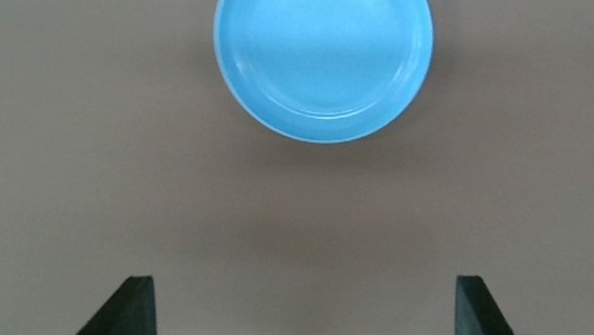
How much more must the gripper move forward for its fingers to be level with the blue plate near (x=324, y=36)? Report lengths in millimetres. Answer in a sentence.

Counting only the direction the gripper points, the blue plate is ahead of the jaw tips by 323 mm.

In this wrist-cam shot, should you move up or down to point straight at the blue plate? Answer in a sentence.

Going by the hand-eye camera, the hand must shift toward the blue plate up.

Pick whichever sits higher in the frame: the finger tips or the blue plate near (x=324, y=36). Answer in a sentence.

In the frame, the blue plate near (x=324, y=36) appears higher than the finger tips.

